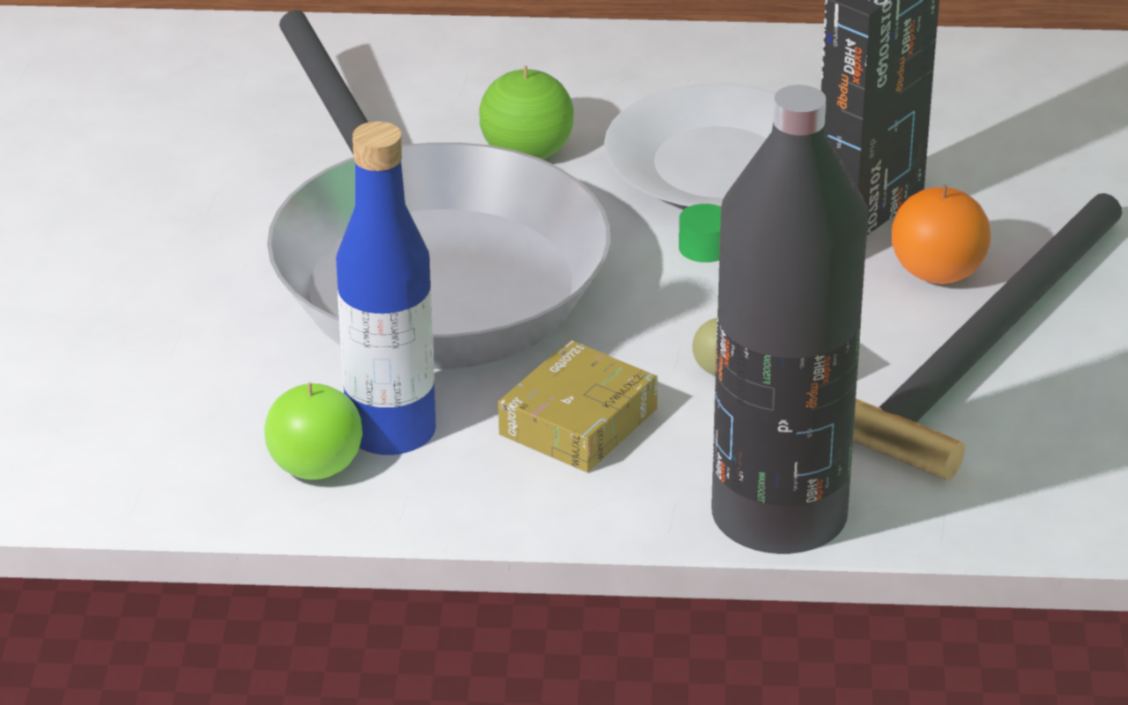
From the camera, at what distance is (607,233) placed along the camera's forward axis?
214.0cm

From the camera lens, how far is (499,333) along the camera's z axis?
2.055 meters

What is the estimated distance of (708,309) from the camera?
214.3cm

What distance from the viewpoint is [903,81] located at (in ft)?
7.102

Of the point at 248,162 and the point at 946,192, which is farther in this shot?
the point at 248,162

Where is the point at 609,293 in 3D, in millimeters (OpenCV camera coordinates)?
(32, -42, 2159)

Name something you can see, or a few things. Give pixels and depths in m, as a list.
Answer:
- bottle [385,302]: 1.940 m
- cylinder [700,233]: 2.174 m

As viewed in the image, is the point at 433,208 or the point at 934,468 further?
the point at 433,208

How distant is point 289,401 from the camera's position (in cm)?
196.8

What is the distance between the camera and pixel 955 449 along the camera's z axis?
1.980 metres

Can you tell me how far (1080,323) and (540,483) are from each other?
0.413m

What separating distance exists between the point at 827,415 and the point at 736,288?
0.347 feet

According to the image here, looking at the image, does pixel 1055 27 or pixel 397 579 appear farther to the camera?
pixel 1055 27

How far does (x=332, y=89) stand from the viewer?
7.445 feet

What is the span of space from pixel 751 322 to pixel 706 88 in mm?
541

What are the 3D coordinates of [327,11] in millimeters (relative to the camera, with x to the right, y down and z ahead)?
(-199, -287, 2570)

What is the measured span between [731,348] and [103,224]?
1.908ft

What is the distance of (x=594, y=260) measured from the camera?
213.5 cm
